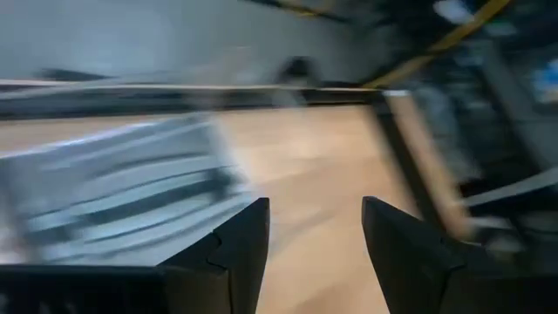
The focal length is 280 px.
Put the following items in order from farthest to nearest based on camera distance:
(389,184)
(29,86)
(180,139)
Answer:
(389,184)
(180,139)
(29,86)

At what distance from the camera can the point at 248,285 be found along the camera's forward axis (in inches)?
2.92

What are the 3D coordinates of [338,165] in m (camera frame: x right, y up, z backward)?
(0.089, -0.009, -0.437)

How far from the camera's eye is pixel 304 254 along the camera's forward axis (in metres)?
0.34

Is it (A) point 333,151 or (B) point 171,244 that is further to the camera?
(A) point 333,151

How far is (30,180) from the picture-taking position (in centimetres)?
22.3

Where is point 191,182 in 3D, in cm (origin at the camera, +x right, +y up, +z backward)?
(-9.5, -2.4, -29.8)

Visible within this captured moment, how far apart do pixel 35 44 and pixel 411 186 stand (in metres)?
1.40

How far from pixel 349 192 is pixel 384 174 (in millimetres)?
107

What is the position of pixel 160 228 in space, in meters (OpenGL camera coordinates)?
(-0.113, -0.065, -0.263)

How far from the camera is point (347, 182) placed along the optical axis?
434 mm

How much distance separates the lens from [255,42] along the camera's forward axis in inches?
68.66

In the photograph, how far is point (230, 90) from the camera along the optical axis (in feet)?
1.17

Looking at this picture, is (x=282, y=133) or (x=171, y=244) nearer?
(x=171, y=244)

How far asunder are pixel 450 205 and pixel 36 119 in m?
0.65

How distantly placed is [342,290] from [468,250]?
32.3 cm

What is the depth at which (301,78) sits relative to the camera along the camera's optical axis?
44.0 centimetres

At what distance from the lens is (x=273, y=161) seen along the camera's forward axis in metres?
0.37

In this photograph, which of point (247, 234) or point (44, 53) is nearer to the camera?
point (247, 234)

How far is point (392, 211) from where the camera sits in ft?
0.29

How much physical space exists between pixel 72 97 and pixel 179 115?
0.10 metres

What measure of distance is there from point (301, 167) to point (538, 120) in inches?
27.99

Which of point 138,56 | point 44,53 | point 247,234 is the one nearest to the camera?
point 247,234
